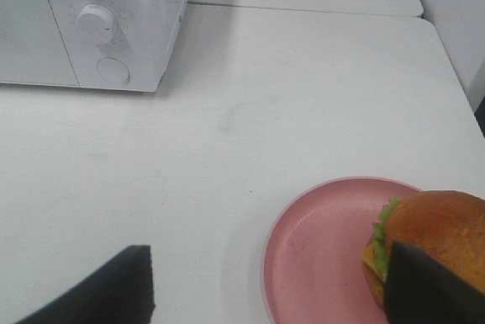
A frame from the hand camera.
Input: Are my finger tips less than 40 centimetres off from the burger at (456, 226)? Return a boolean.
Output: true
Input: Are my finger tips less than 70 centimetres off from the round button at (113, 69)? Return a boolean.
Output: true
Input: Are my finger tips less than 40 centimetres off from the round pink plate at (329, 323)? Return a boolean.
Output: true
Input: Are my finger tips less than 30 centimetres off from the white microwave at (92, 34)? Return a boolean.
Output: false
